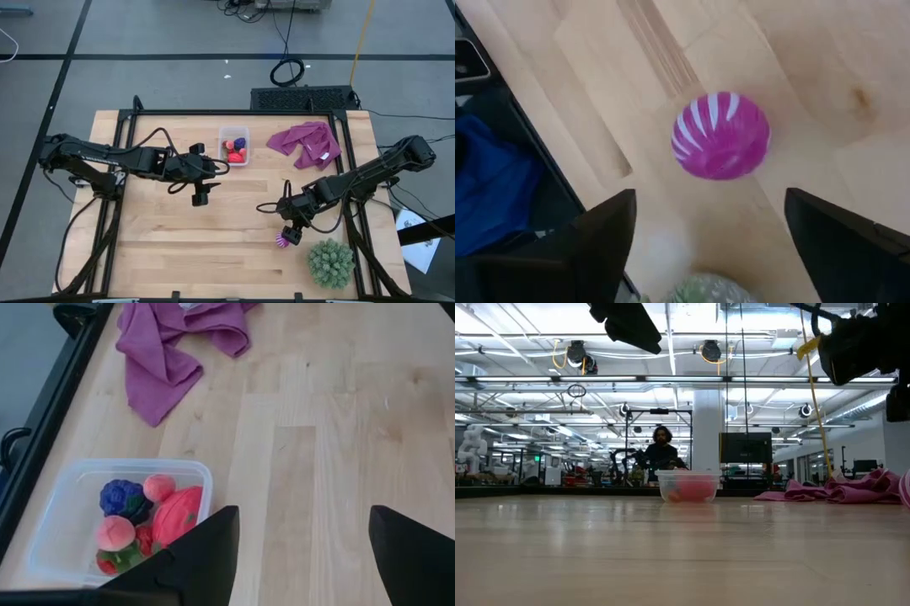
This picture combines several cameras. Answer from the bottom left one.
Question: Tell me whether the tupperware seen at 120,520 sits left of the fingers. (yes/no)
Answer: yes

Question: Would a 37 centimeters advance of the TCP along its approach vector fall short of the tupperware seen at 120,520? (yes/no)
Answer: no

